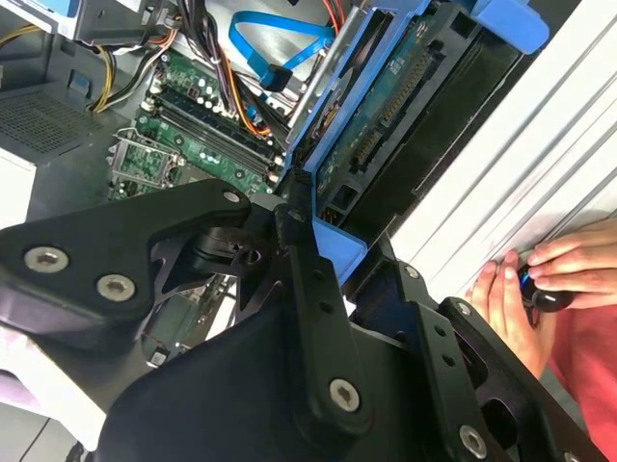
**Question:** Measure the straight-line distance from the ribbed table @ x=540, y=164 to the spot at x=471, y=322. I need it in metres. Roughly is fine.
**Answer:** 0.38 metres.

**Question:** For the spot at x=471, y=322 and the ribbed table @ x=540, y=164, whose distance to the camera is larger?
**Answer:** The ribbed table @ x=540, y=164.

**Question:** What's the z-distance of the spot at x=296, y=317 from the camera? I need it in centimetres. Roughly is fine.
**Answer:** 8 centimetres.

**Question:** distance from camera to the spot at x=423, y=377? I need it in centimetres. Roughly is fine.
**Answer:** 8 centimetres.

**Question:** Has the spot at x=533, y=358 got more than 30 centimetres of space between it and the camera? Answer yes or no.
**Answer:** Yes.

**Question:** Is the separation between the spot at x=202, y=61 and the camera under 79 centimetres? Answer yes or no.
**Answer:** Yes.

